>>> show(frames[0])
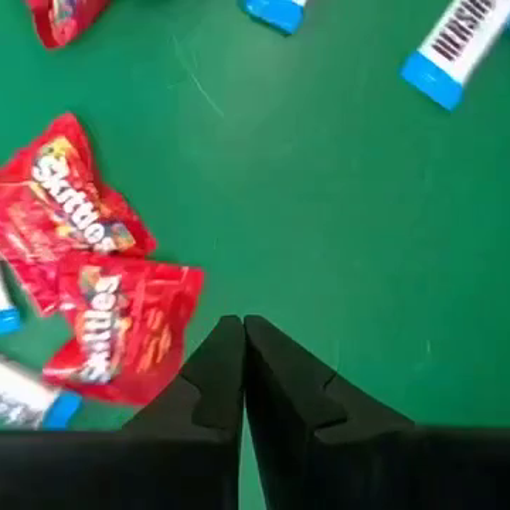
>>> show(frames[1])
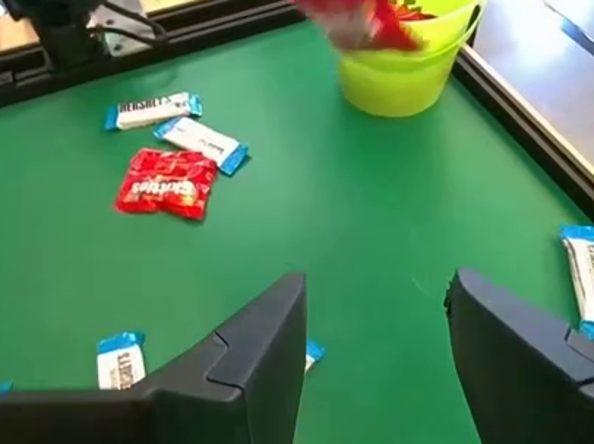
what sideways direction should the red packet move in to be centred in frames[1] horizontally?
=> right
